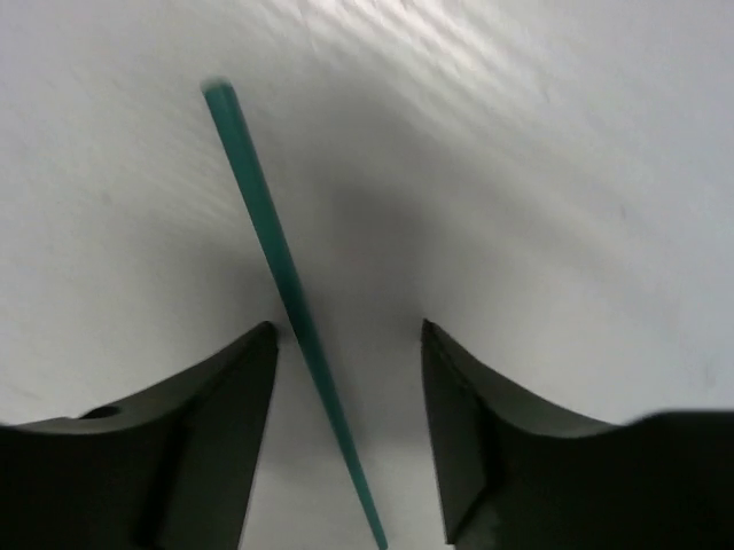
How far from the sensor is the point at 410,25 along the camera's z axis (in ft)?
0.374

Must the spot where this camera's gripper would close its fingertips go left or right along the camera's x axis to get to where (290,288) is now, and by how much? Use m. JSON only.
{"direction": "left", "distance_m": 0.018}

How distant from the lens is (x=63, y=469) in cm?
4.9

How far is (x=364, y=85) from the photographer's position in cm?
11.9

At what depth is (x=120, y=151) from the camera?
12.5 cm

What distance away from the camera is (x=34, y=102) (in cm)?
11.9

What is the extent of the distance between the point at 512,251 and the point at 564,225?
0.017 metres

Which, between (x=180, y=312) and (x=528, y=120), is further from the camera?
(x=180, y=312)

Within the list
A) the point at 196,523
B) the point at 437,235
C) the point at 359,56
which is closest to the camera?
the point at 196,523

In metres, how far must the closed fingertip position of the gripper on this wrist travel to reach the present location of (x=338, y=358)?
0.011

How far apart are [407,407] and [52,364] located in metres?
0.125

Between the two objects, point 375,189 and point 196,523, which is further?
point 375,189

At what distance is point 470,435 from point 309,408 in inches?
3.59

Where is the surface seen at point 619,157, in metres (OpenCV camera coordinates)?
(0.073, -0.036, 0.128)

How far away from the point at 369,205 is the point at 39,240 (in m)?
0.101

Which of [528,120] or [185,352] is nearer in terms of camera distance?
[528,120]

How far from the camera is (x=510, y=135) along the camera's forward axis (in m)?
0.125

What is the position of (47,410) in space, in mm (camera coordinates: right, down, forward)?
(-116, 47, 160)

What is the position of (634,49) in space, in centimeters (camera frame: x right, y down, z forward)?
(7.1, -6.1, 11.7)

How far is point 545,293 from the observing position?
0.146 metres

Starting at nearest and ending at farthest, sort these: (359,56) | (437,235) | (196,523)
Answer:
(196,523) → (359,56) → (437,235)

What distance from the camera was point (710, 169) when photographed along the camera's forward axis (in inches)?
5.13

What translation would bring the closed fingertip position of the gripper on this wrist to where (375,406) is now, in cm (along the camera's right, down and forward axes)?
(0.9, 2.8, 1.3)

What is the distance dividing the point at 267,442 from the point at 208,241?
0.081m

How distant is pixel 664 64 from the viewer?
0.390ft

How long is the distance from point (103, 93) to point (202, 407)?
0.299ft

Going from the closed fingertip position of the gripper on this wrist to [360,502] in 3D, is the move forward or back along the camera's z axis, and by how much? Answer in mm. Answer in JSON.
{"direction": "forward", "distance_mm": 33}
